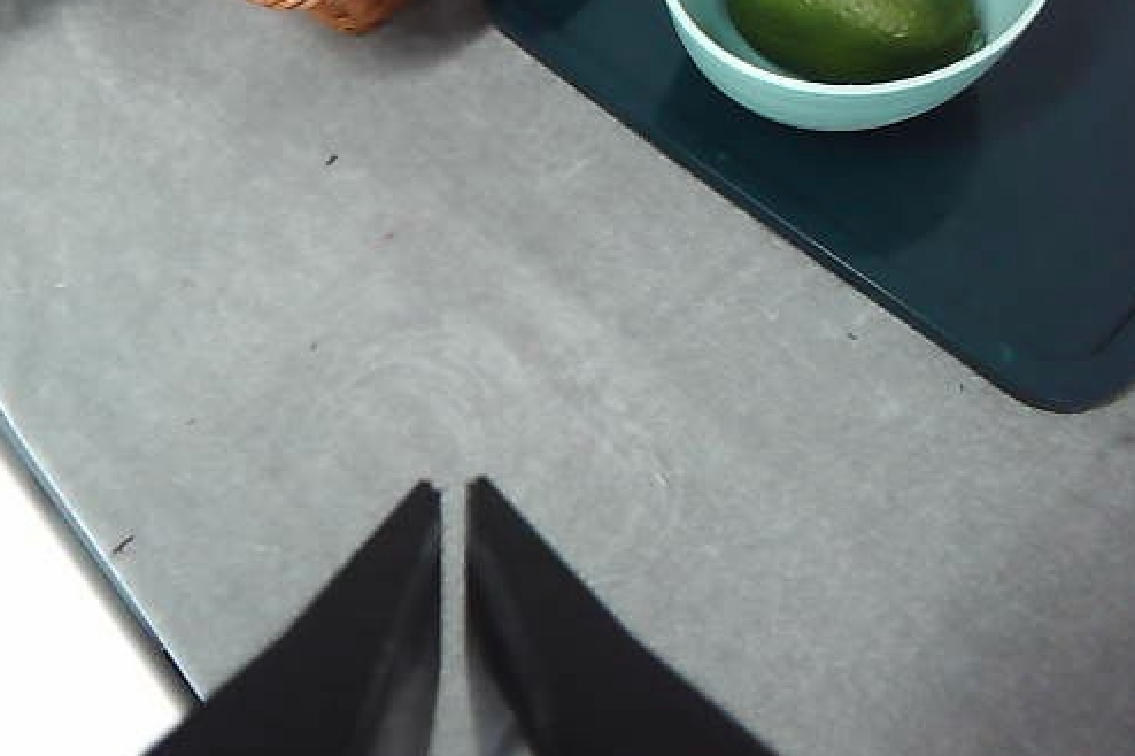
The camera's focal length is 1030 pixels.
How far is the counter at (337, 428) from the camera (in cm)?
35.7
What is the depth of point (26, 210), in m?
0.421
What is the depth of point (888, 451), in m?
0.313
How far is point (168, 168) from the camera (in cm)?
41.5
